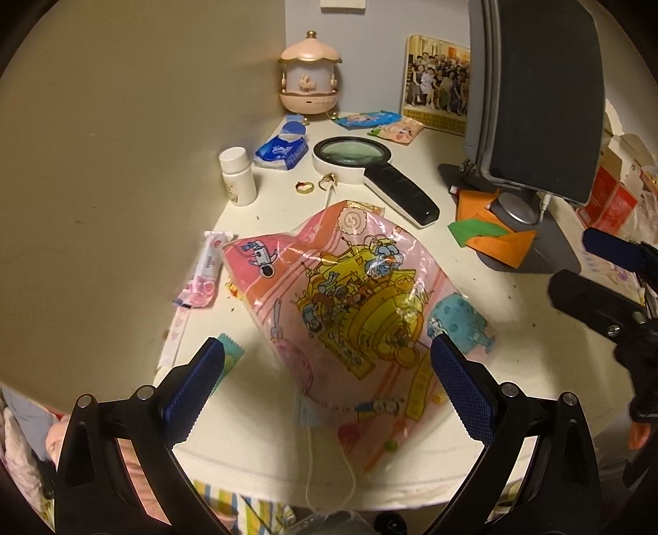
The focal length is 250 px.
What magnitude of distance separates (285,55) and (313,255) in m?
0.382

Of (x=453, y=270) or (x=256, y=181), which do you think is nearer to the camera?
(x=453, y=270)

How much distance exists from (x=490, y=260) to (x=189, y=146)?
31.3 cm

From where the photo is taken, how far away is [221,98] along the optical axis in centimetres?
21.0

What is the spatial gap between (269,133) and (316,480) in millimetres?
452

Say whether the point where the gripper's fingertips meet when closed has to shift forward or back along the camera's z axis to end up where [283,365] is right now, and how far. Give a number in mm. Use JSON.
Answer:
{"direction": "forward", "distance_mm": 32}

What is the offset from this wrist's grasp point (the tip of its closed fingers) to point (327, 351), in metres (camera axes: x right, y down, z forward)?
(0.000, 0.023, 0.036)

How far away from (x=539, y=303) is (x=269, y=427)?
27.8 centimetres

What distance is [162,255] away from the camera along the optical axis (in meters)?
0.169

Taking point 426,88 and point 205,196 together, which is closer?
point 205,196

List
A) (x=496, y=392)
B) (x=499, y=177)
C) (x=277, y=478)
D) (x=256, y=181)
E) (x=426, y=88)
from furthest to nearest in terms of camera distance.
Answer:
(x=426, y=88), (x=256, y=181), (x=499, y=177), (x=277, y=478), (x=496, y=392)

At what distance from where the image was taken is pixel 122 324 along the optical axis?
0.409ft

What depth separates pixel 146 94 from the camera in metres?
0.108

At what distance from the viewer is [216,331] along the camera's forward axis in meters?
0.183

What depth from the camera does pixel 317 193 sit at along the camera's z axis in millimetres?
285

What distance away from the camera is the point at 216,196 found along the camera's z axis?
24.6cm

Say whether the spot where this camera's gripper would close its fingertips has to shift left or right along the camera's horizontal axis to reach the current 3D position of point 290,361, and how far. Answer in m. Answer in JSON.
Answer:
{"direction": "left", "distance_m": 0.025}

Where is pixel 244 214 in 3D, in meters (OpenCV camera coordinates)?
(-0.092, -0.059, 0.265)

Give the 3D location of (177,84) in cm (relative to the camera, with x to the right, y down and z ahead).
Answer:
(-12.0, -14.7, 13.6)

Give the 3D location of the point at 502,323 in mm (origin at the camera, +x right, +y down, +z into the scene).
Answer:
(159, 51, 185)

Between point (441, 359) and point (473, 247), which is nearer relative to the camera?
point (441, 359)

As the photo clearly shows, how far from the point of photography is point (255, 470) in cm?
12.4

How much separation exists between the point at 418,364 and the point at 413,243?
9.3 cm

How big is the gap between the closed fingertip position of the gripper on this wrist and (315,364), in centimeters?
4.4

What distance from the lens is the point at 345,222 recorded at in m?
0.196

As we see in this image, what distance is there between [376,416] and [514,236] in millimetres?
220

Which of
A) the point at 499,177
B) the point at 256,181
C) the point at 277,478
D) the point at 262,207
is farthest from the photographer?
the point at 256,181
